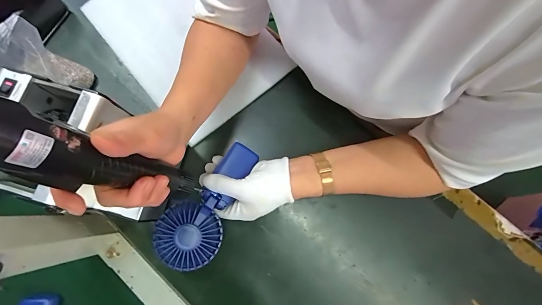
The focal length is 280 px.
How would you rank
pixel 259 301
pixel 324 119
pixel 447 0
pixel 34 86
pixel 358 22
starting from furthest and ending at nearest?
pixel 324 119, pixel 259 301, pixel 34 86, pixel 358 22, pixel 447 0

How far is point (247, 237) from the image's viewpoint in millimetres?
406

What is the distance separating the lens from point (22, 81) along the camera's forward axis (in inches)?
11.74

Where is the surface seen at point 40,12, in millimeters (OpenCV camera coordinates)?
(-455, -276, 546)

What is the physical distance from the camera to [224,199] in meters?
0.374

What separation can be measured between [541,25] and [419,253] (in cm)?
33.2

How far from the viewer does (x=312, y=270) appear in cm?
40.0

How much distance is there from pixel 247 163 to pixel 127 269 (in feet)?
0.752

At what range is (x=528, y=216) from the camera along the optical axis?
92.7 centimetres

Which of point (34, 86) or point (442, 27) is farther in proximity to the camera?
point (34, 86)

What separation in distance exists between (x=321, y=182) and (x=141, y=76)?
33.3 cm

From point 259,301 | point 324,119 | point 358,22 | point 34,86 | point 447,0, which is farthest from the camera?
point 324,119

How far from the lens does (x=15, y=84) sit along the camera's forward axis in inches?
11.70

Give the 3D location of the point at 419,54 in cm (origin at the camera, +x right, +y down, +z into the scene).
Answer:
(11.3, -7.4, 21.1)

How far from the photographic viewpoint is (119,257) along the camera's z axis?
39.7cm

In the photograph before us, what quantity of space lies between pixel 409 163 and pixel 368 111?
10.4 cm

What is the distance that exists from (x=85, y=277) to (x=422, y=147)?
47.6cm

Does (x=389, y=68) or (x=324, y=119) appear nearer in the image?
(x=389, y=68)

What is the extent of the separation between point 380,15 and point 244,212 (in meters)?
0.269

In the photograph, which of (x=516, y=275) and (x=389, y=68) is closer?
(x=389, y=68)

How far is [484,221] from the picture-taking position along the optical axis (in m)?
0.408

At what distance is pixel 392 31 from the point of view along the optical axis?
0.212 m

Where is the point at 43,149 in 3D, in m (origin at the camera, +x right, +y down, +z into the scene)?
(-0.137, -0.002, 0.166)
